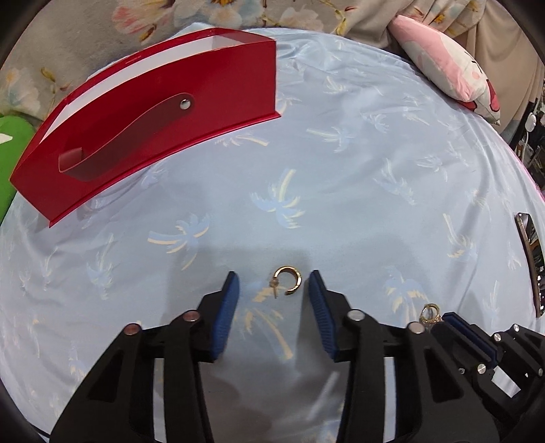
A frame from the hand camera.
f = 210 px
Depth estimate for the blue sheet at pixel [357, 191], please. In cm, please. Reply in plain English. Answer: Estimated at 16.2 cm.
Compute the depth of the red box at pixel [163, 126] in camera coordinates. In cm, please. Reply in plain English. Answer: 16.2 cm from the camera.
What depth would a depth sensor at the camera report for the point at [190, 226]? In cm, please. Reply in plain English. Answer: 14.8 cm from the camera.
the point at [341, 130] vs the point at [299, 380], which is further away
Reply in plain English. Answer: It would be the point at [341, 130].
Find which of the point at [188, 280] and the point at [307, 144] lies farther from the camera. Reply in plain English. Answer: Looks like the point at [307, 144].
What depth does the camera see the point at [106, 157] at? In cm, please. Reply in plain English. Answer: I'd say 12.9 cm.
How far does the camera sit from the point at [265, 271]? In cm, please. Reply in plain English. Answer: The depth is 13.1 cm.
